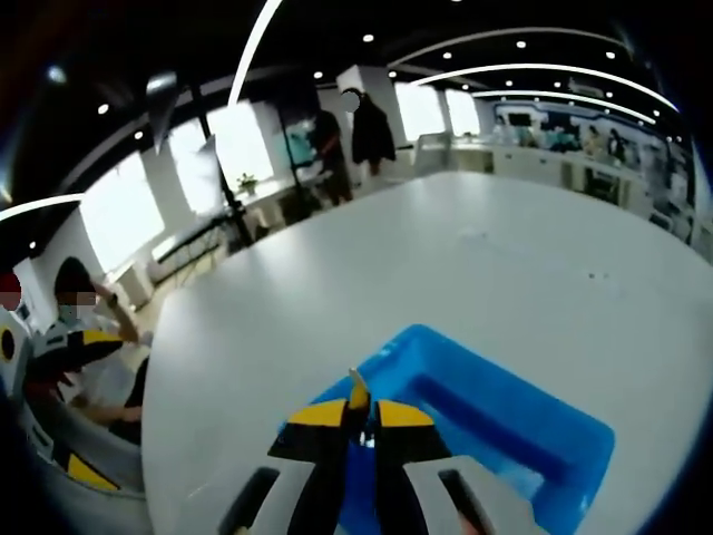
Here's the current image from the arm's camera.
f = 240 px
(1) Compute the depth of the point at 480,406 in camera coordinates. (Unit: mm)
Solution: 134 mm
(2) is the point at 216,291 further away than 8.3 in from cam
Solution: yes
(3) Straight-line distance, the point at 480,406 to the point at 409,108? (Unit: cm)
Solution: 492.9 cm
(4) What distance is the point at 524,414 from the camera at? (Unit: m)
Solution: 0.104 m
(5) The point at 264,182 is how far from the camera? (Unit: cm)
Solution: 349.5 cm
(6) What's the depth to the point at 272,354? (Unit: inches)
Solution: 9.7 in
